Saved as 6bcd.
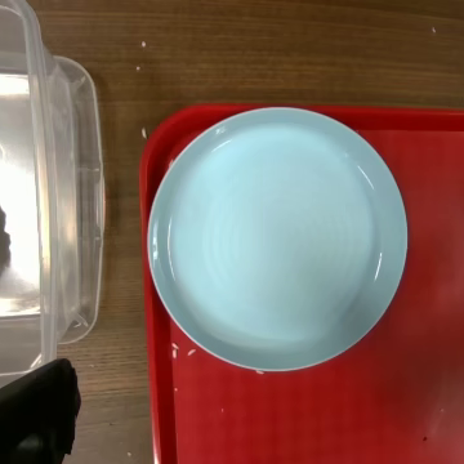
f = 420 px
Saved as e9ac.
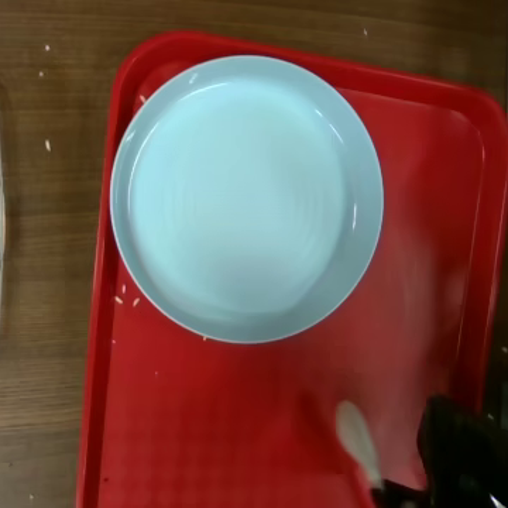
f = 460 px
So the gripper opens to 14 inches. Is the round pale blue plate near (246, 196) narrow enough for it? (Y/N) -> Y
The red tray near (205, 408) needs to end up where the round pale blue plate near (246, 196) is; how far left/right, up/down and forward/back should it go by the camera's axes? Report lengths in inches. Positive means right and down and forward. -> (1.1, -5.8, -0.3)
